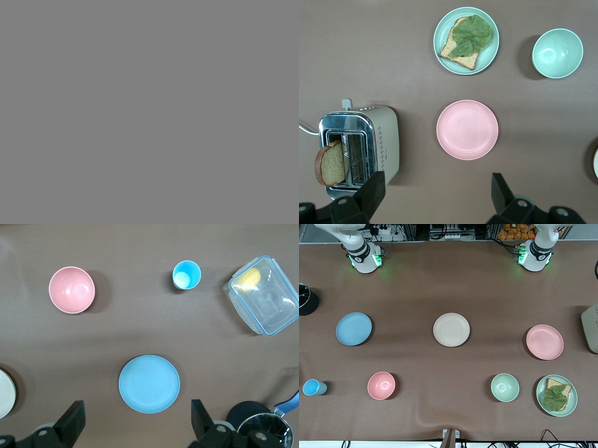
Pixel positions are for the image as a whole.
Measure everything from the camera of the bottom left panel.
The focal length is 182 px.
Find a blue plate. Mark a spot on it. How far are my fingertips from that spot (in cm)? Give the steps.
Where the fingertips would meet: at (138, 402), depth ≈ 16.4 cm
Blue plate: at (148, 384), depth ≈ 60.6 cm
Ahead = object depth − fingertip depth = 60.6 − 16.4 = 44.2 cm
Right of the fingertips ≈ 0.4 cm
Down from the fingertips ≈ 10.0 cm
Distance = √(ahead² + right² + down²) = √(44.2² + 0.4² + 10.0²) = 45.3 cm
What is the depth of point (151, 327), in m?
0.582
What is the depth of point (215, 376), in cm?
59.9
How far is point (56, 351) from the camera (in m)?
0.599
